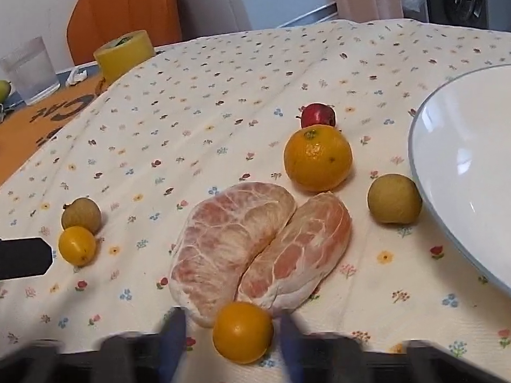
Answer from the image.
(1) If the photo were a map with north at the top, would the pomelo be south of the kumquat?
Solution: no
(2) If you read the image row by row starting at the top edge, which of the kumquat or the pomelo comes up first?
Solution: the pomelo
